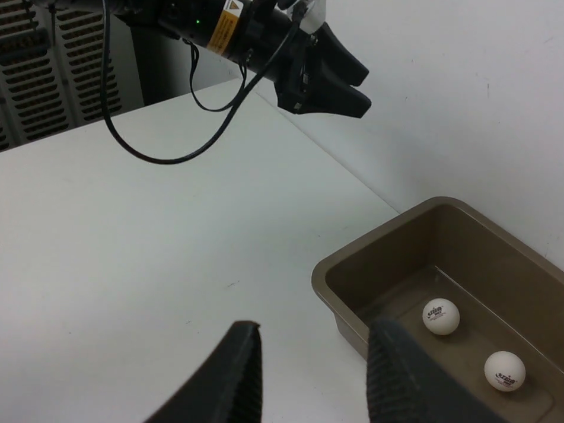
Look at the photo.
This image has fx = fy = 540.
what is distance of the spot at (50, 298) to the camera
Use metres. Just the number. 0.64
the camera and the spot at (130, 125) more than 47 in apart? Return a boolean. false
